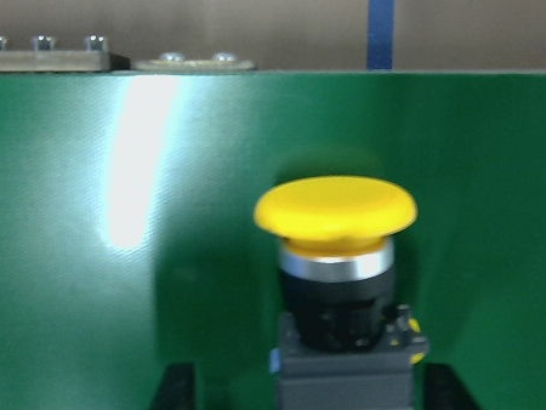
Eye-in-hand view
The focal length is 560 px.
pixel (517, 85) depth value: 6 inches
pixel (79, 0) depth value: 8 inches
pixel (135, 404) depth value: 7 inches
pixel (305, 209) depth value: 6 inches
